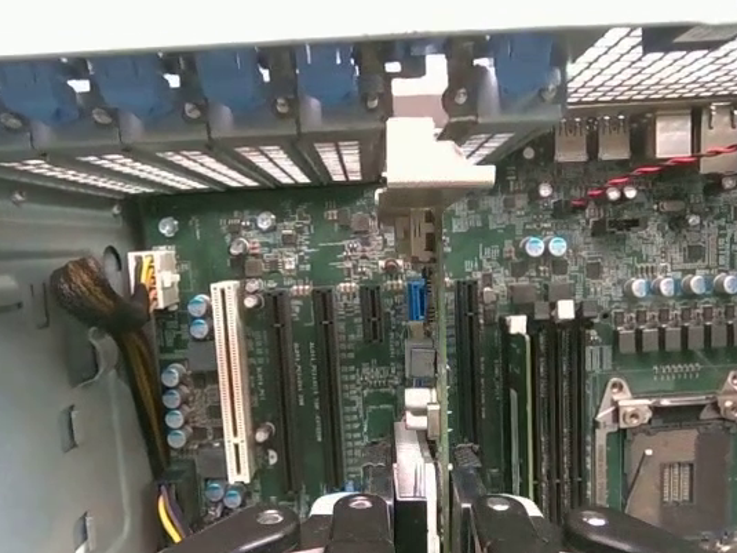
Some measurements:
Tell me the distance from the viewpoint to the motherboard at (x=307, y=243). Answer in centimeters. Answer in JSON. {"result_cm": 23.6}
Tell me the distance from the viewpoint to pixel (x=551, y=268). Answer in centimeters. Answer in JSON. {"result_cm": 23.6}
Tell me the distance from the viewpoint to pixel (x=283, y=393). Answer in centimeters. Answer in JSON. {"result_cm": 23.3}
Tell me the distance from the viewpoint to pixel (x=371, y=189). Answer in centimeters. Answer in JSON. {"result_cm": 23.5}
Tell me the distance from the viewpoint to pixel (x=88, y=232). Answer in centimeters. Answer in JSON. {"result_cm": 20.4}
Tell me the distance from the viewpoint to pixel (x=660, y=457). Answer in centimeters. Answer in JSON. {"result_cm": 23.8}
